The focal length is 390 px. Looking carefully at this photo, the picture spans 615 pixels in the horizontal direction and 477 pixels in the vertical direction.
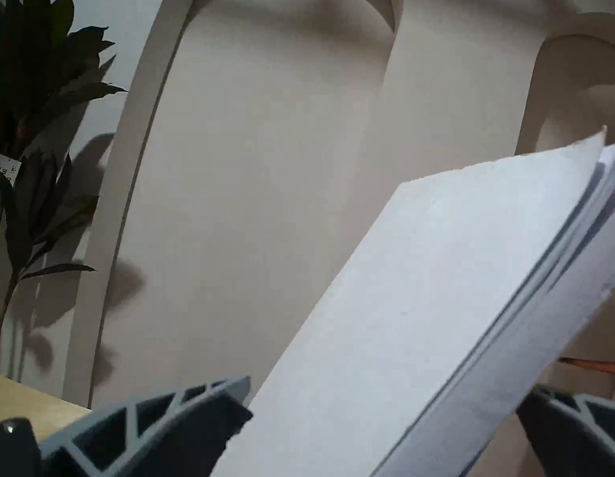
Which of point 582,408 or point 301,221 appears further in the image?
point 301,221

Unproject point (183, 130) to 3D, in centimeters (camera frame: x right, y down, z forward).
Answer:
(-45.7, -39.6, 148.8)

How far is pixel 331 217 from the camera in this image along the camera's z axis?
4.702 ft

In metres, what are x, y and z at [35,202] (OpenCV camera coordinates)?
(-0.832, -0.116, 1.193)

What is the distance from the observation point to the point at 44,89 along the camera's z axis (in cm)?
111.4

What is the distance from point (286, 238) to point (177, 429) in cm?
136.3

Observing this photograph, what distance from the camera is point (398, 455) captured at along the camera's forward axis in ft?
0.265

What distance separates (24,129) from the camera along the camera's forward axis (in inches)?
44.49

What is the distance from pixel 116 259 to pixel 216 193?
0.447m

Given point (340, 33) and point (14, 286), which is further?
point (340, 33)

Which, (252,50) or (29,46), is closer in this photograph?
(29,46)

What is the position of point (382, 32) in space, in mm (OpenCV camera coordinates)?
(267, -790, 1451)

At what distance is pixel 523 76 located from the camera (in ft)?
4.017

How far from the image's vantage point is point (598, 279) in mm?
72

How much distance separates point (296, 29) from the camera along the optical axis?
147.4 cm

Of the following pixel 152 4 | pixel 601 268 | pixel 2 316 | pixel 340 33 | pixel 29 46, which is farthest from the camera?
pixel 340 33

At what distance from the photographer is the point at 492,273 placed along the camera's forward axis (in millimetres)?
94

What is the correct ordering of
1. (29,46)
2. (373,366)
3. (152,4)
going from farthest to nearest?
(152,4)
(29,46)
(373,366)

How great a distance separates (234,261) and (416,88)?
0.872m

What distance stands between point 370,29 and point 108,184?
108.1 centimetres

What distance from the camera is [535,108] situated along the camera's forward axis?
1.403m

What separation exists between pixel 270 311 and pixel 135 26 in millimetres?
1075

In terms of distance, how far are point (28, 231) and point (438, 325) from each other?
4.330 ft
